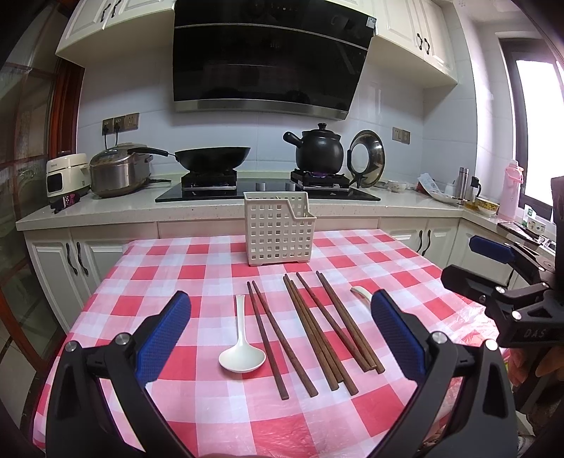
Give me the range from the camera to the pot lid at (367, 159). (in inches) 39.5 inches.
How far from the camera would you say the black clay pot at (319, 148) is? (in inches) 32.3 inches.
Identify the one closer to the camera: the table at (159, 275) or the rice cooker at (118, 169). The table.
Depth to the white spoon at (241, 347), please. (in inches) 9.9 inches.
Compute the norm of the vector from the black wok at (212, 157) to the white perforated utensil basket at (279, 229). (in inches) 17.3 inches.
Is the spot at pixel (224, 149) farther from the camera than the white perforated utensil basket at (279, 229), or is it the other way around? The spot at pixel (224, 149).
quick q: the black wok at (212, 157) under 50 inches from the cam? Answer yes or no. Yes.
